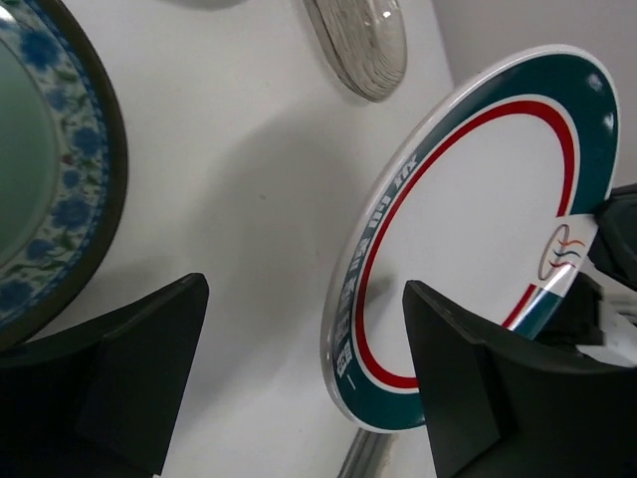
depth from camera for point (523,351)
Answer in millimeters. 79 millimeters
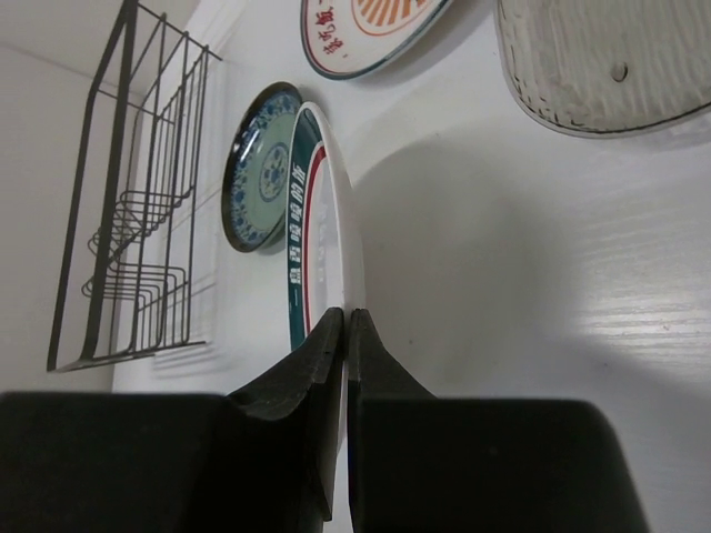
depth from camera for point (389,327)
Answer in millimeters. 253 millimeters
